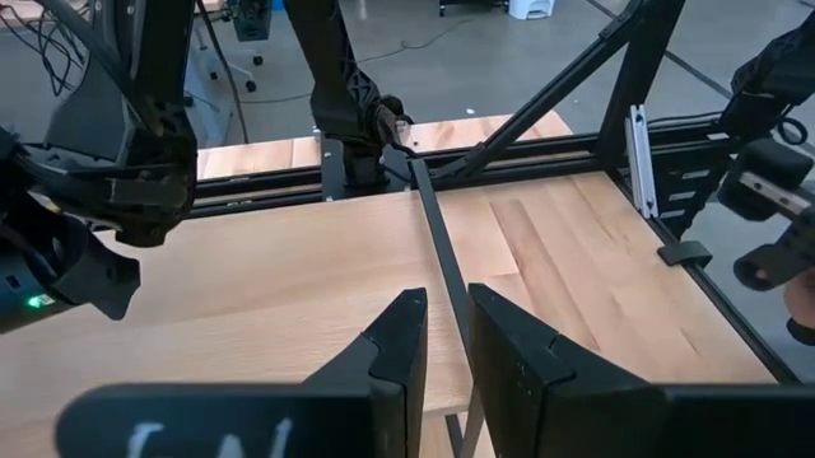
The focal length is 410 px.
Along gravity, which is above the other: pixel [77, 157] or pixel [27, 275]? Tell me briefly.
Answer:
Pixel [77, 157] is higher.
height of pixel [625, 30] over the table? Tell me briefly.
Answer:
Its height is 5.8 centimeters.
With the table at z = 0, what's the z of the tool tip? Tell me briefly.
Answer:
I'd estimate 14.7 centimeters.
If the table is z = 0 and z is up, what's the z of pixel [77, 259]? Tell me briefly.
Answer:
Its height is 8.6 centimeters.
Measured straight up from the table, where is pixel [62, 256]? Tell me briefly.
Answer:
It's 8.9 centimeters up.
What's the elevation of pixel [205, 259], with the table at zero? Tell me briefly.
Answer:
Its height is 0.0 centimeters.
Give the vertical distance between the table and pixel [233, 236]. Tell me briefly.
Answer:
Its height is 0.0 centimeters.
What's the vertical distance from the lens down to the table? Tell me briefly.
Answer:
The camera is at 23.9 centimeters.
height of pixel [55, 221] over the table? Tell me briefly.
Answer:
It's 10.0 centimeters up.
